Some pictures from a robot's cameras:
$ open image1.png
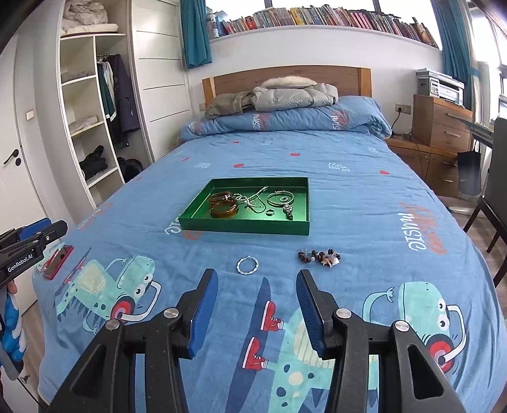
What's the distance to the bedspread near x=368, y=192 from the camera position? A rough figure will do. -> 53 centimeters.
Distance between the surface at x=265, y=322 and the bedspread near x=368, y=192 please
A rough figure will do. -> 47 centimeters.
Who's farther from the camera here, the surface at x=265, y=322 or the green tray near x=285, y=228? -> The green tray near x=285, y=228.
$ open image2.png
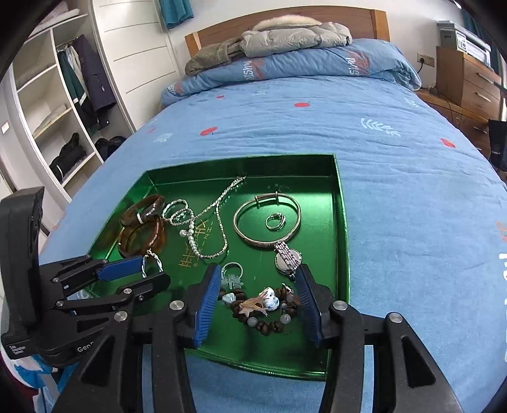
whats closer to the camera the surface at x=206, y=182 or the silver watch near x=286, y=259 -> The silver watch near x=286, y=259.
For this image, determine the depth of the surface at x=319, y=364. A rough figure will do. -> 10 centimeters.
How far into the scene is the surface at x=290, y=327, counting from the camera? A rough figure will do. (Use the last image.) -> 13 centimeters.
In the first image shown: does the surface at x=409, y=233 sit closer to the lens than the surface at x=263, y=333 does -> No.
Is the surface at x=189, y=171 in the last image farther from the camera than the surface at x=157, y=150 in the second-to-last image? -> No.
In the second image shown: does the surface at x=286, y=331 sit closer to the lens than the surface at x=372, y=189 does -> Yes.
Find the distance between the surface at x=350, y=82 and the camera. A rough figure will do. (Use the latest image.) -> 62 centimeters.
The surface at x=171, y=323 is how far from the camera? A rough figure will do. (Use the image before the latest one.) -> 7 centimeters.
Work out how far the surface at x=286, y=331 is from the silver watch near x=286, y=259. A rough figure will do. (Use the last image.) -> 6 centimeters.
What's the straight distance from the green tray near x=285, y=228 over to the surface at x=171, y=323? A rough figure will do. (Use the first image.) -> 36 centimeters.
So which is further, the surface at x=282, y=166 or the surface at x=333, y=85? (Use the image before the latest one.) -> The surface at x=333, y=85.
